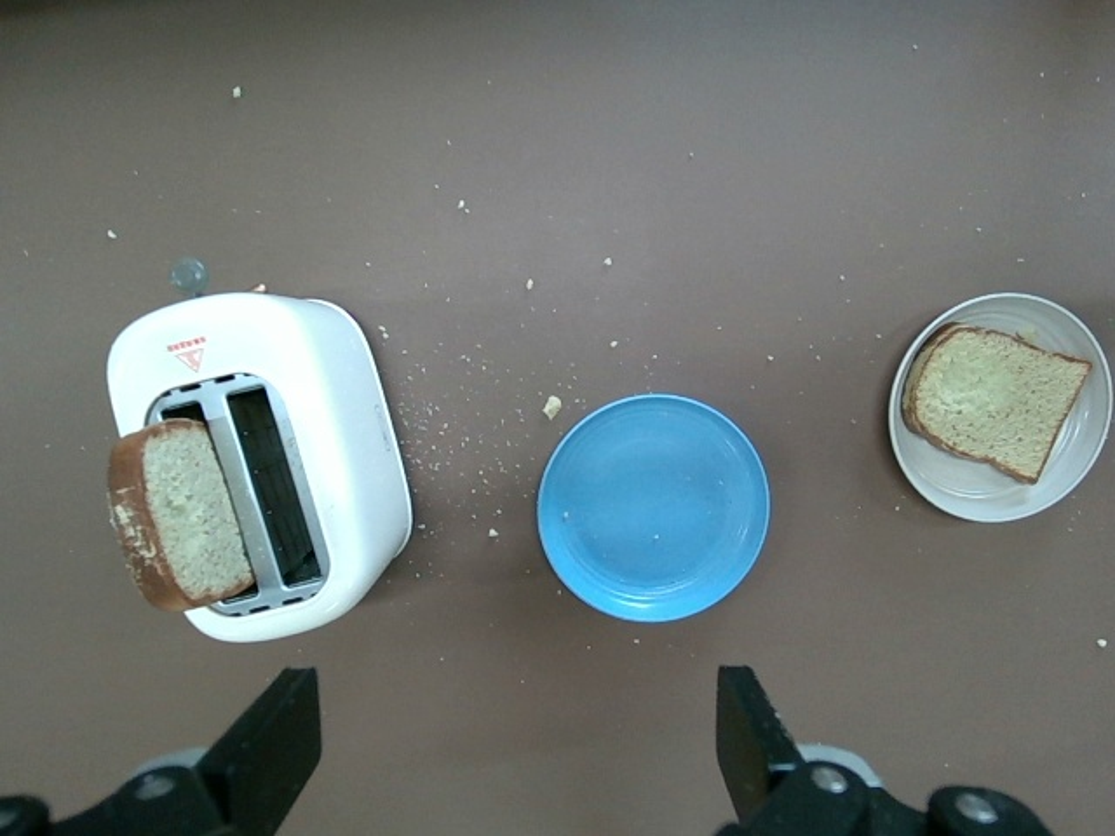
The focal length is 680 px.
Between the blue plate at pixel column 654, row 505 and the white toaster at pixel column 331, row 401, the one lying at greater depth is the blue plate.
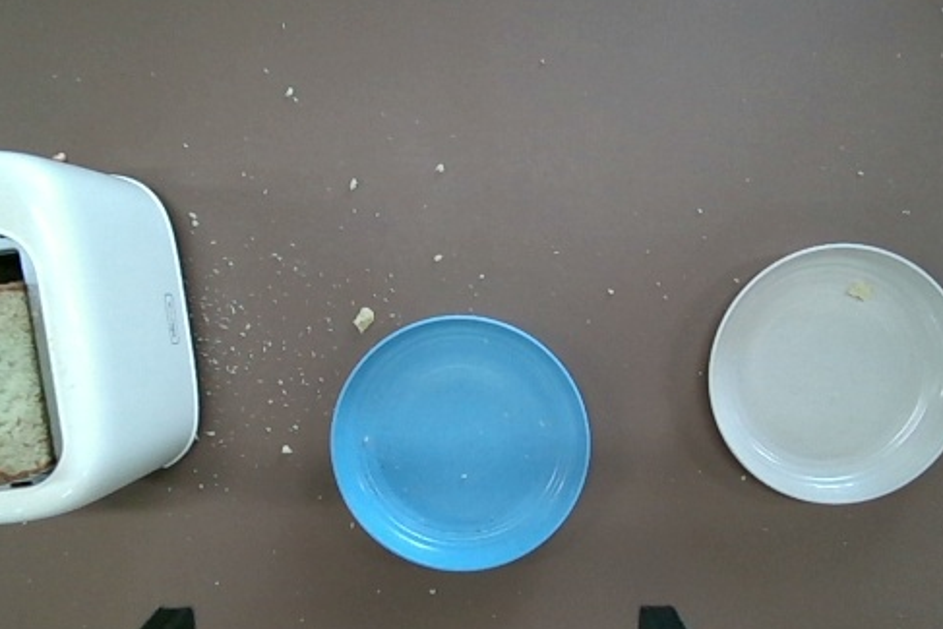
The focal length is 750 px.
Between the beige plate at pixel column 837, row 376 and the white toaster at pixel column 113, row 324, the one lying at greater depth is the beige plate.
